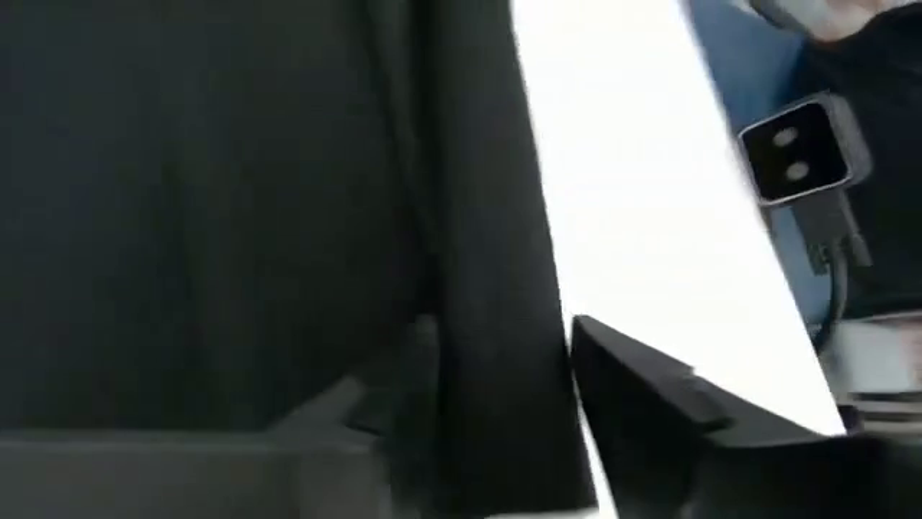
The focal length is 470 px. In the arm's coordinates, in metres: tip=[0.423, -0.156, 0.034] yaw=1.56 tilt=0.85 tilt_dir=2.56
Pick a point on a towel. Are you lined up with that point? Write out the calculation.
Towel: pixel (490, 289)
Where the gripper would land if lowered straight down: (507, 345)
Gap right in the image ~ -0.010 m
Gap up in the image ~ 0.010 m
Image right, in the arm's axes = (cos(yaw), sin(yaw)) = (cos(1.56), sin(1.56)) = (0.011, 1.000)
Image up, in the arm's axes = (-sin(yaw), cos(yaw)) = (-1.000, 0.011)
Move = gap right * image right + gap up * image up = -0.010 * (0.011, 1.000) + 0.010 * (-1.000, 0.011) = (-0.010, -0.010) m
Goal = tip + move = (0.423, -0.156) + (-0.010, -0.010) = (0.413, -0.166) m
Distance to move = sqrt((-0.010)**2 + (-0.010)**2) = 0.014 m
Lined up (within 0.02 m)? 0.014 < 0.02, so yes
